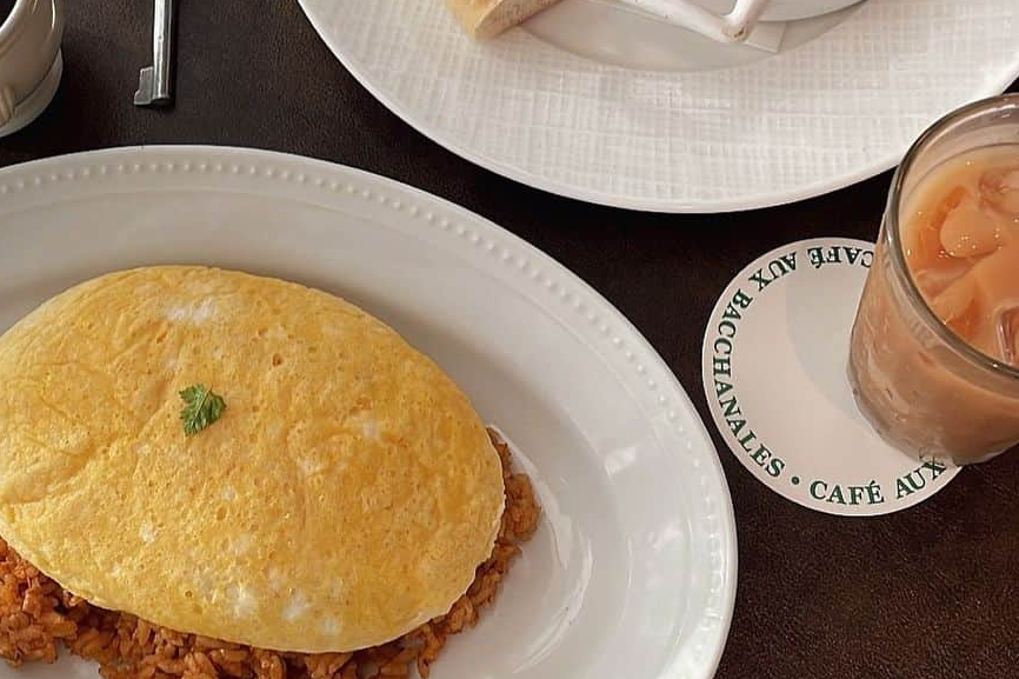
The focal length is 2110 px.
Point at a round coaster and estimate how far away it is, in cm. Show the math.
Pixel: (804, 383)
Endpoints: (759, 259), (854, 517)
Span in pixels = √((854 - 759)² + (517 - 259)²) = 275 px
Real span ≈ 9.3 cm
Distance = focal length · real span / span in pixels = 2110 · 9.3 / 275 = 71.4 cm
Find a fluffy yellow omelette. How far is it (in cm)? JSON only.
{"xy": [241, 491], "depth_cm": 66.3}
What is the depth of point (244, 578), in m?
0.653
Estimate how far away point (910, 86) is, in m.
0.747
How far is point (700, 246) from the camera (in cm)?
73.6
